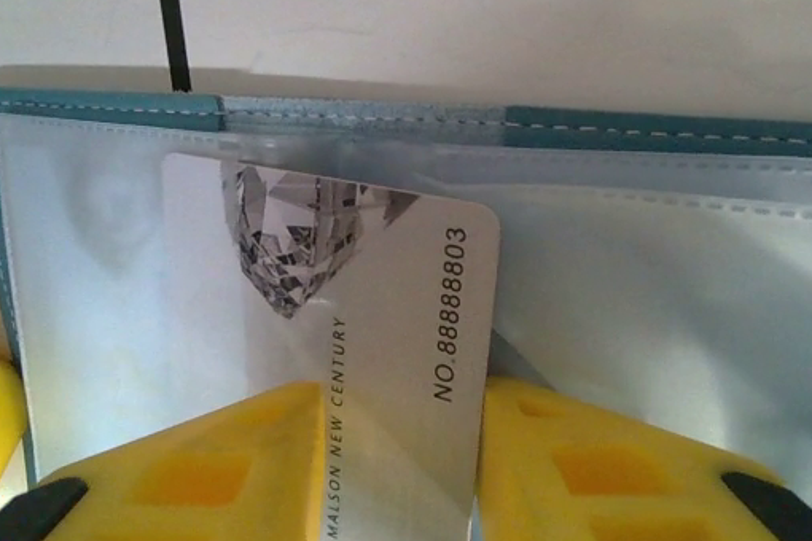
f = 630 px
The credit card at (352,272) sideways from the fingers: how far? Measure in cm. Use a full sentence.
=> The TCP must translate sideways to align with the credit card at (352,272), by 0.6cm to the left.
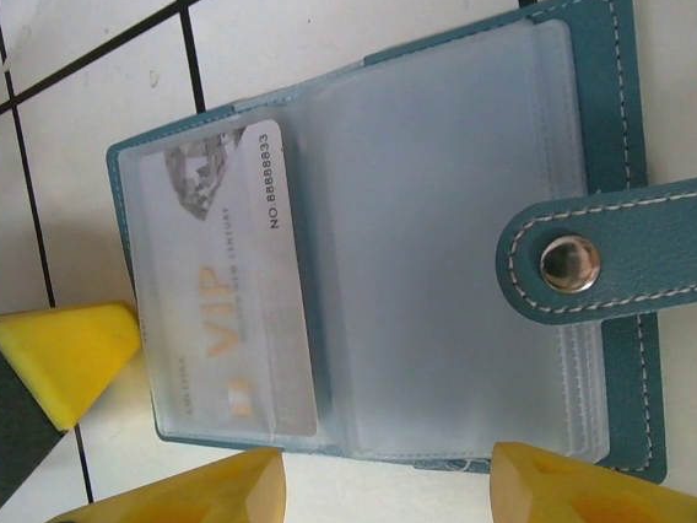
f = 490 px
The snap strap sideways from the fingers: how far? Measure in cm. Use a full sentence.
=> The TCP must translate sideways to align with the snap strap, by 3.7cm to the right.
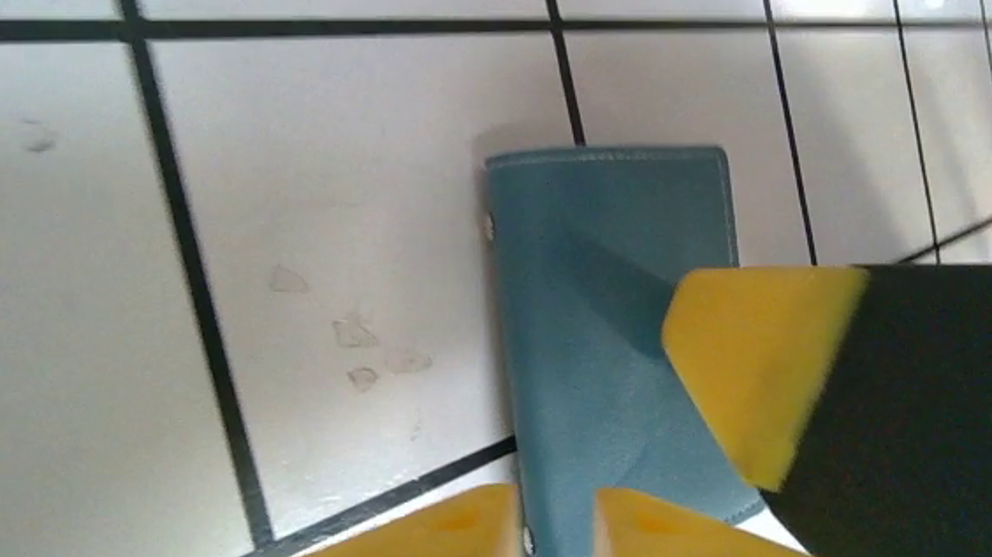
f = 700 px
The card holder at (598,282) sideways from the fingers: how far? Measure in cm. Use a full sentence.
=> The TCP must translate sideways to align with the card holder at (598,282), by 1.2cm to the right.
